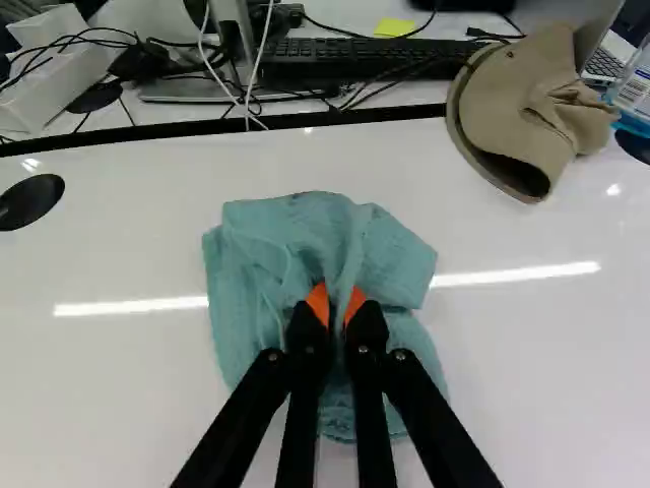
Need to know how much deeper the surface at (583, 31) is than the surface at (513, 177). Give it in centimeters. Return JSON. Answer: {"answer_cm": 5.9}
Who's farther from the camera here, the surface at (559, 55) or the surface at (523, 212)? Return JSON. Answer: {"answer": "surface at (559, 55)"}
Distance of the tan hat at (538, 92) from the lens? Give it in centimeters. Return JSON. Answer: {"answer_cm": 33.1}
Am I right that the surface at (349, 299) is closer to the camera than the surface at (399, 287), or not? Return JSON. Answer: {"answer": true}
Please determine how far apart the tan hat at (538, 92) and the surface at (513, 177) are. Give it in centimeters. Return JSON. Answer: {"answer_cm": 15.7}
